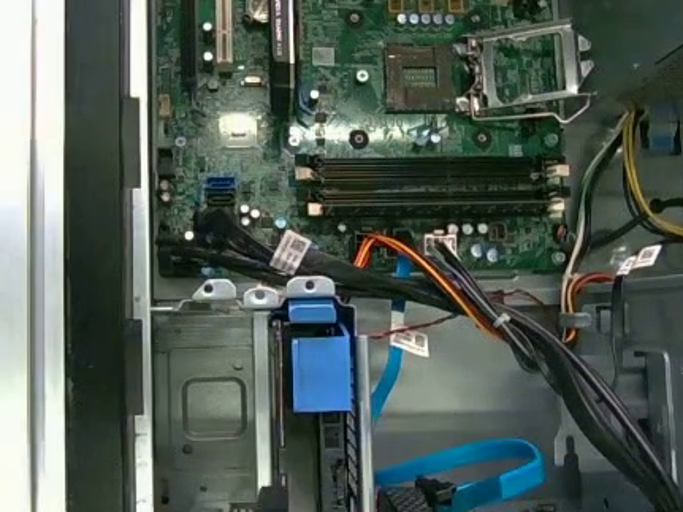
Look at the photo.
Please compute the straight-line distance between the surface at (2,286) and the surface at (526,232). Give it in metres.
Close to 0.316 metres.
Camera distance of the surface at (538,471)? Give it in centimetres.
I'd say 20.7 centimetres.
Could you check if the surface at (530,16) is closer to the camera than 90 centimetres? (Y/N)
Y
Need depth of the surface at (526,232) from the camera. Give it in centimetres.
Around 38.6 centimetres.
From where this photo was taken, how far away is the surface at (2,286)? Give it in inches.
I'd say 14.2 inches.
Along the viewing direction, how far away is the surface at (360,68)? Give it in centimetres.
38.3 centimetres or so.
